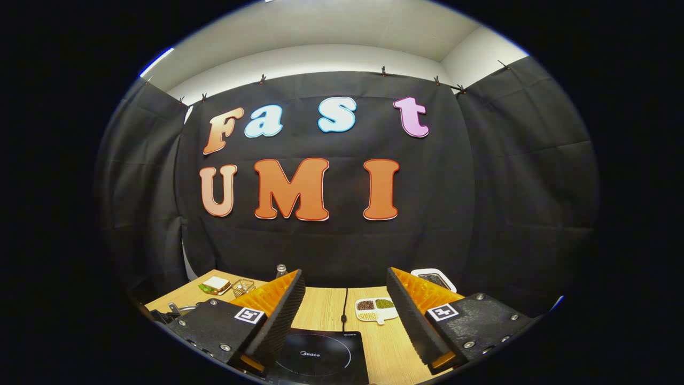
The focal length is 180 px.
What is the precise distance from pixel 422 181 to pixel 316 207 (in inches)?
19.17

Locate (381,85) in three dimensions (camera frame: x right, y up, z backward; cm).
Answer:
(21.0, 67.4, -72.2)

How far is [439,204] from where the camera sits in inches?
28.38

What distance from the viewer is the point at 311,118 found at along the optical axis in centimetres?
69.5

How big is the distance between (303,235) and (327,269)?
0.22 meters

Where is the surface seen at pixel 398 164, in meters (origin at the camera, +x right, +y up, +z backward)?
(0.242, 0.155, -0.708)

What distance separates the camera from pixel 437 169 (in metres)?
0.72

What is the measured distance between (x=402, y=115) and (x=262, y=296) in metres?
0.88

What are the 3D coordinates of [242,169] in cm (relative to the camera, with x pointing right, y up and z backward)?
(-45.4, 13.8, -68.0)

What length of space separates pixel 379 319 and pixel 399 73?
1.40 meters

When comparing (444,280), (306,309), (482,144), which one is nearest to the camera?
(444,280)

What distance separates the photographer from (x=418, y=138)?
28.23 inches

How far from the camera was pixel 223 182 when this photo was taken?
0.68 metres

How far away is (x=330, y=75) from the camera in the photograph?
71.9 cm

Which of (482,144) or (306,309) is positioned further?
(482,144)

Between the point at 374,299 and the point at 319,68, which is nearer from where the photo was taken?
the point at 374,299

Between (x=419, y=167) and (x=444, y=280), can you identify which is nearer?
(x=444, y=280)

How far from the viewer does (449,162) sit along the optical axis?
0.72 meters

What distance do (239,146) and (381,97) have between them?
749 mm

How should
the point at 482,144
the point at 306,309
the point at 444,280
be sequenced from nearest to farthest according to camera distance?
the point at 444,280 → the point at 306,309 → the point at 482,144

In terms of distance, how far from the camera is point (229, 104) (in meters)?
0.70

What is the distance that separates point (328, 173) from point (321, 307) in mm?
614

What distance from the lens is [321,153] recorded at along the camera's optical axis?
68.7 centimetres
